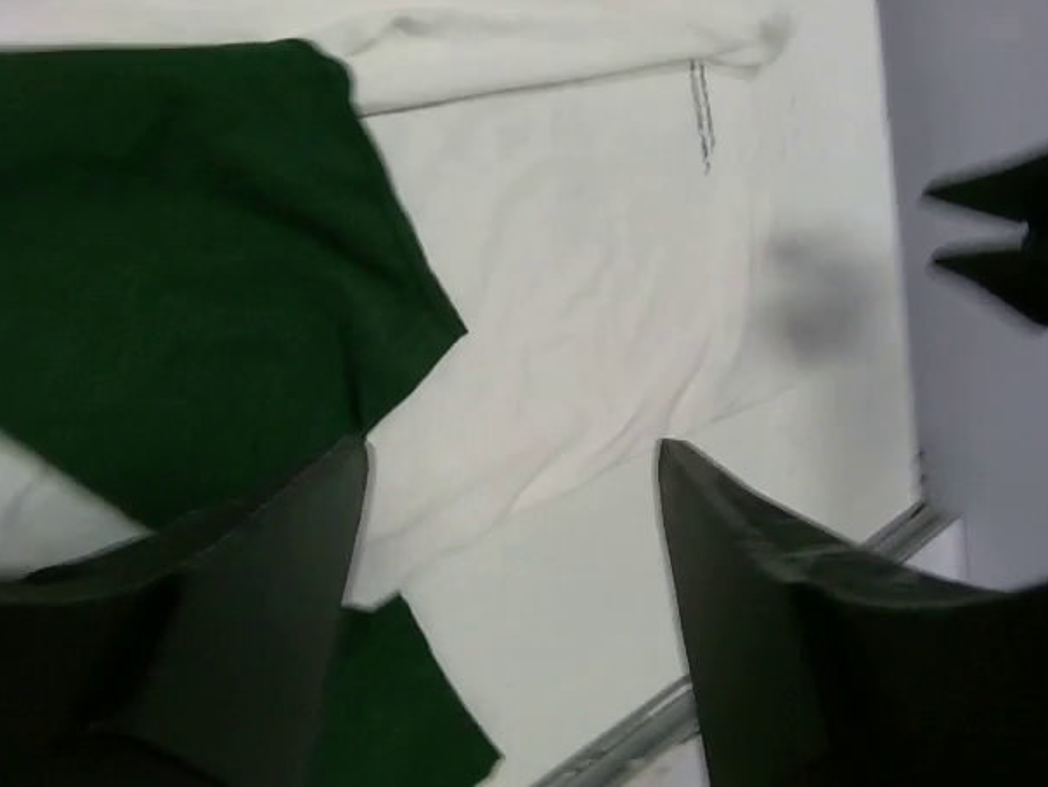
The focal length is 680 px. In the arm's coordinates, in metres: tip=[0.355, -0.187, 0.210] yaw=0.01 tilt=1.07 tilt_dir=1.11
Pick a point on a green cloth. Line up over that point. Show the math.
Green cloth: at (222, 302)
Where the gripper would land: (250, 421)
Offset right in the picture ≈ -0.013 m
Offset up in the picture ≈ 0.050 m
Picture right, in the arm's axes = (cos(yaw), sin(yaw)) = (cos(0.01), sin(0.01)) = (1.000, 0.010)
Picture up, in the arm's axes = (-sin(yaw), cos(yaw)) = (-0.010, 1.000)
Move = offset right × picture right + offset up × picture up = -0.013 × (1.000, 0.010) + 0.050 × (-0.010, 1.000) = (-0.013, 0.050) m
New position = tip + move = (0.355, -0.187) + (-0.013, 0.050) = (0.342, -0.137) m
Length of the move = √((-0.013)² + 0.050²) = 0.052 m
Lined up already (within 0.02 m)? 0.052 ≥ 0.02, so no
